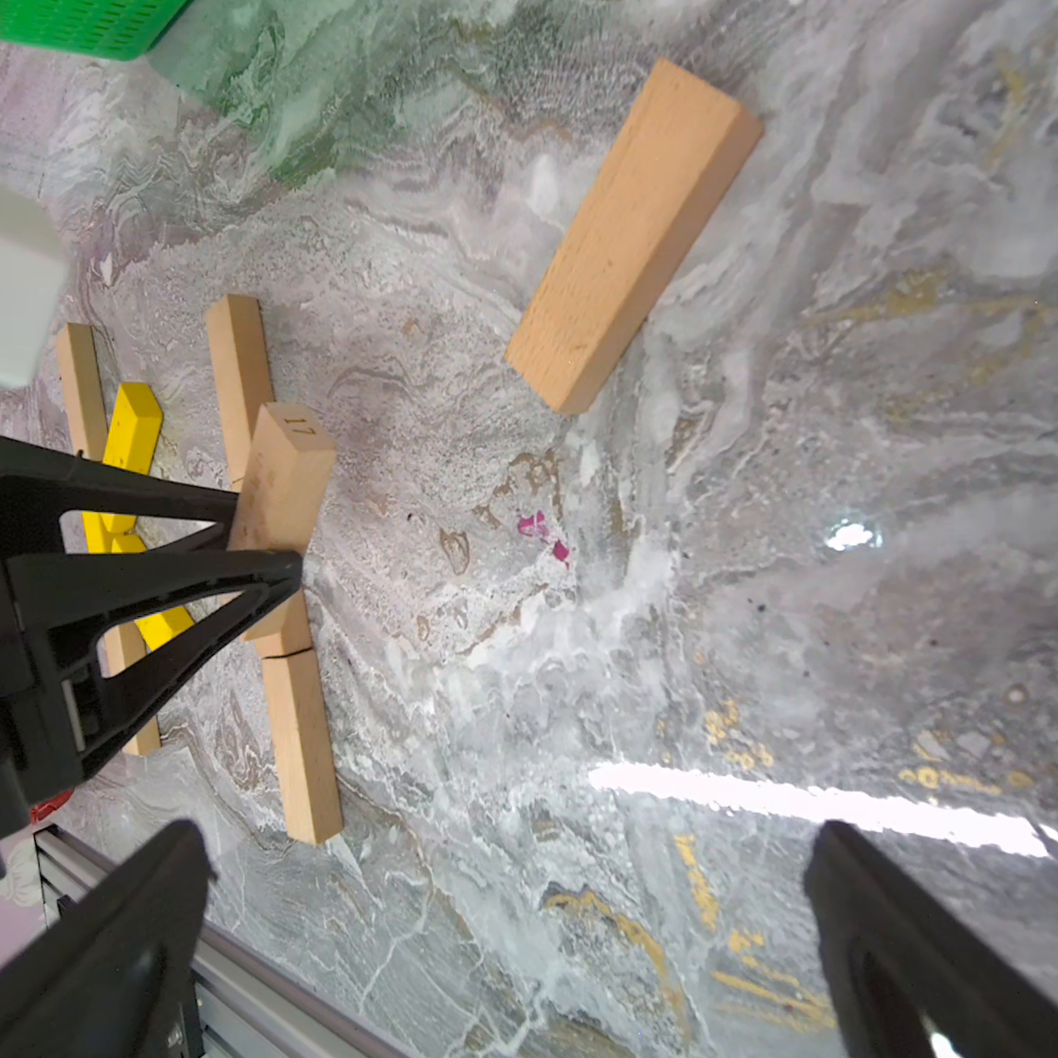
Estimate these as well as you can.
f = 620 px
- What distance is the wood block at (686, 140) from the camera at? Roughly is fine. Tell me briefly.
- Depth: 5 inches.
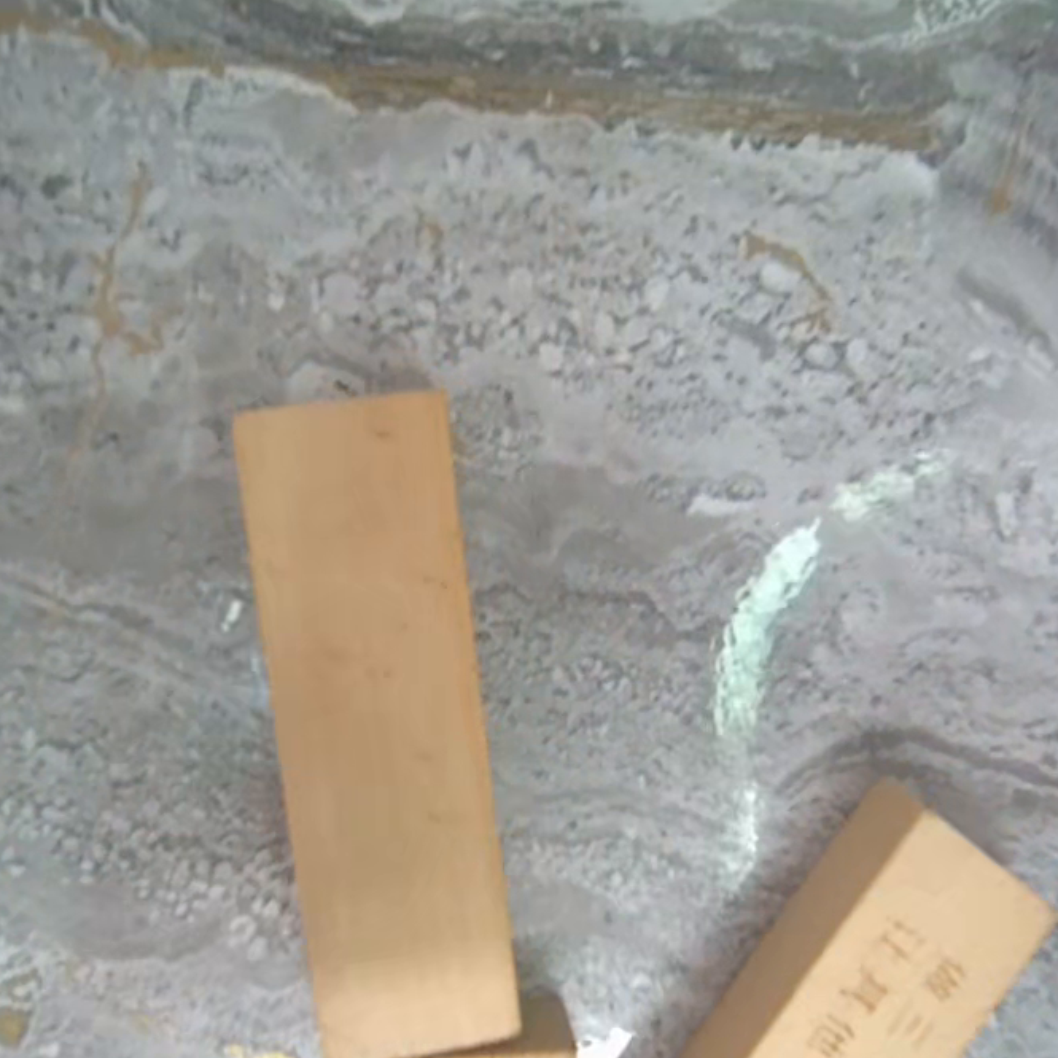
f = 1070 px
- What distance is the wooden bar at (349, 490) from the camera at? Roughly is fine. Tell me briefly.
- Depth: 5 inches.
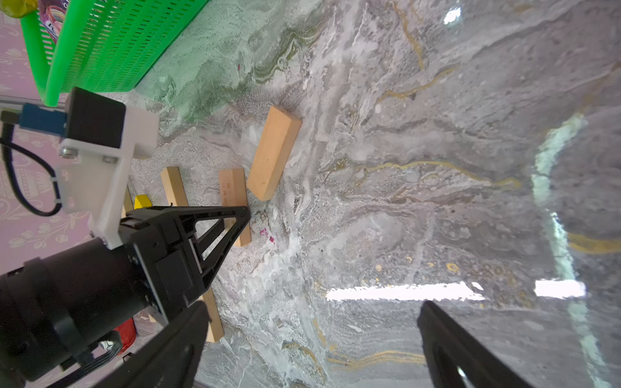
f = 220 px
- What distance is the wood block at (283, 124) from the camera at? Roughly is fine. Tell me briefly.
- Depth: 7 inches.
